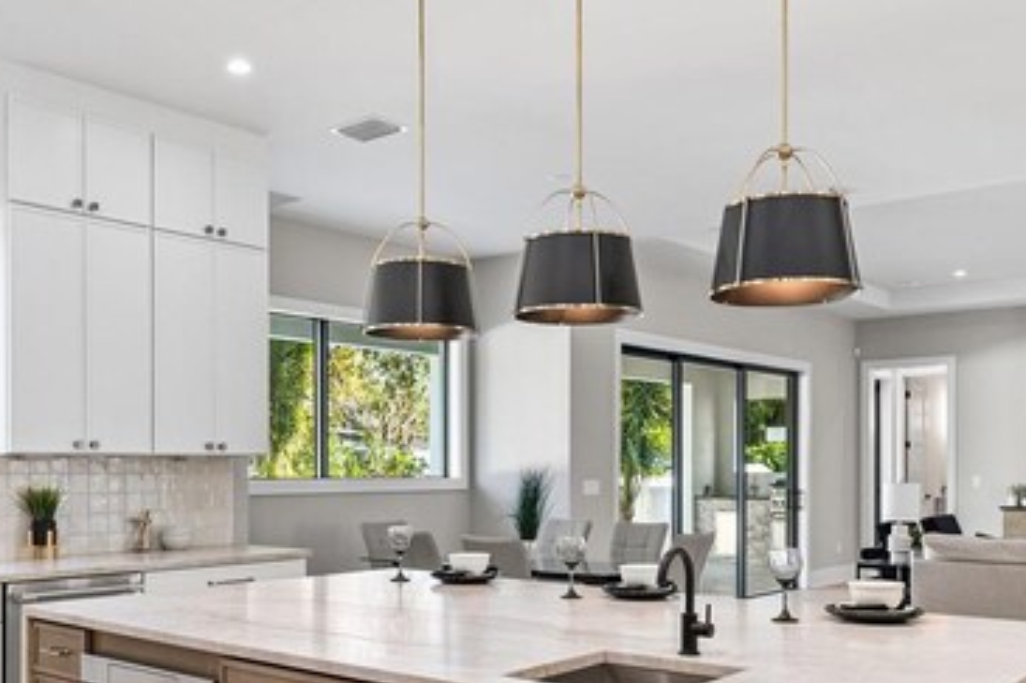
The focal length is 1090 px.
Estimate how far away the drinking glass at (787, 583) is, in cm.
268.2
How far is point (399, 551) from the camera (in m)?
3.717
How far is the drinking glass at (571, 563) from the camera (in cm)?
331.4
